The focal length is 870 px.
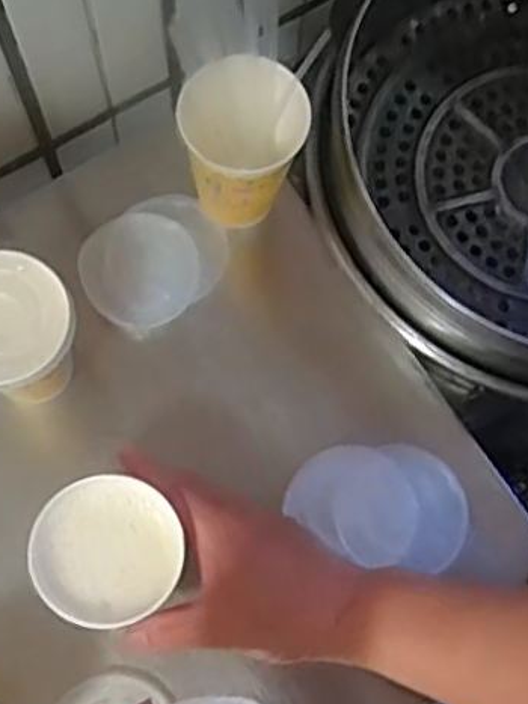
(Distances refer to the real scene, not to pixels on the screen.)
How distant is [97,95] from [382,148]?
214 mm

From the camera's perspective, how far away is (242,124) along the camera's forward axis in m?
0.549

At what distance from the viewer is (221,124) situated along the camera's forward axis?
21.27 inches

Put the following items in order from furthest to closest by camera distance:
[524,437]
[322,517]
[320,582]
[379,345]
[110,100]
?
[524,437] > [110,100] > [379,345] > [322,517] > [320,582]

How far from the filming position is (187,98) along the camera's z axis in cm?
51.8

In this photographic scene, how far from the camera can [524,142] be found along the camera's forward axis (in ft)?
2.199

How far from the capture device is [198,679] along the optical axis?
0.523 metres

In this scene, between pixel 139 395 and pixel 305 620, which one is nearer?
pixel 305 620

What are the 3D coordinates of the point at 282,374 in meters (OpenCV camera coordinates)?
(0.012, 0.015, 0.579)

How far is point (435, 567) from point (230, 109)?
12.05 inches

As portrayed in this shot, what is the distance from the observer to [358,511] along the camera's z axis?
53.5 centimetres

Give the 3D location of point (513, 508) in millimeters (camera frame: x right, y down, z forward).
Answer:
(157, 99, 560)

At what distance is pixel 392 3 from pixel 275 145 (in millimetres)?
208

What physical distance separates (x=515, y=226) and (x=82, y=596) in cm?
40.9

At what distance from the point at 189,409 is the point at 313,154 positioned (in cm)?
19.9

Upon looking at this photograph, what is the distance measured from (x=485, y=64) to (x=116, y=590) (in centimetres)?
48.6

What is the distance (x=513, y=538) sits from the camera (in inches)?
22.00

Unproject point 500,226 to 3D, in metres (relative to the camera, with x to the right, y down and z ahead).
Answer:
(0.172, -0.091, 0.651)

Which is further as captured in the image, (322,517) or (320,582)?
(322,517)

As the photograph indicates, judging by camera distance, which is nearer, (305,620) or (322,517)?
(305,620)

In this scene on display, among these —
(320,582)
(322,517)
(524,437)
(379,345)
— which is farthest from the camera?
(524,437)

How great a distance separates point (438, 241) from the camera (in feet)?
2.113

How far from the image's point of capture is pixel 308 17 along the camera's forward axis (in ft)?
2.333
